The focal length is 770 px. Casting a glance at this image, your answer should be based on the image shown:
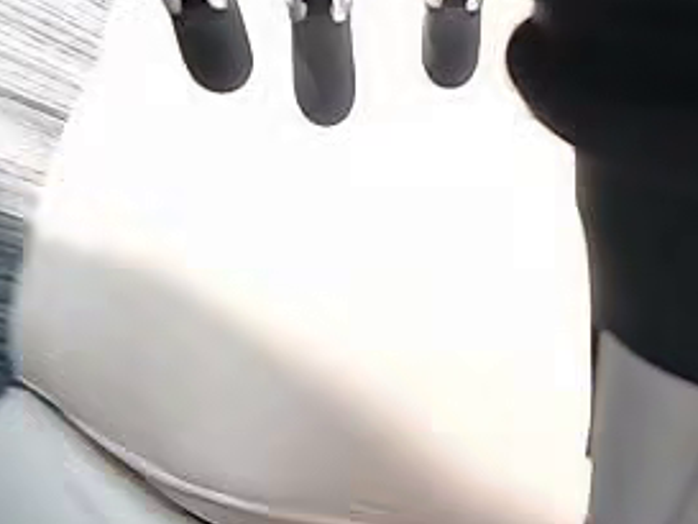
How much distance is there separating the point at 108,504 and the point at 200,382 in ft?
0.19

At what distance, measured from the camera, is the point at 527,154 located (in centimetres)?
32.6

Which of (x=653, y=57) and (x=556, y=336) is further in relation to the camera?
(x=556, y=336)

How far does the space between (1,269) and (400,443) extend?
1.361 ft

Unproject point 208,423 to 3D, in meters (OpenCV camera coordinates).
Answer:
(-0.051, 0.059, 0.292)

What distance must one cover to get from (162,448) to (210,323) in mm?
49

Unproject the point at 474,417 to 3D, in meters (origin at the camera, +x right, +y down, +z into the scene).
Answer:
(0.054, 0.067, 0.330)

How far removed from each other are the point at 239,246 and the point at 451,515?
151 mm

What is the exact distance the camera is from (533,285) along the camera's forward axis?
1.105 feet

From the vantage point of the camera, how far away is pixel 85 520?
0.30 m

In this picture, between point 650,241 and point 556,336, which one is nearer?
point 650,241

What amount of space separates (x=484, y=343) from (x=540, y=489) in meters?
0.09

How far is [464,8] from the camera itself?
15.1cm

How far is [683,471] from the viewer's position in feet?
0.22

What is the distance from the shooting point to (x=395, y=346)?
0.31 m

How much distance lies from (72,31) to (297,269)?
0.42 m

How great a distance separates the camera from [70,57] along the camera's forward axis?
0.63 metres

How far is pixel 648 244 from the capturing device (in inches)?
2.38

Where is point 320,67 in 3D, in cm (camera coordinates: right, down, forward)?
(-0.6, -4.3, 17.3)

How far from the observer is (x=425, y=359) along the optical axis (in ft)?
1.02
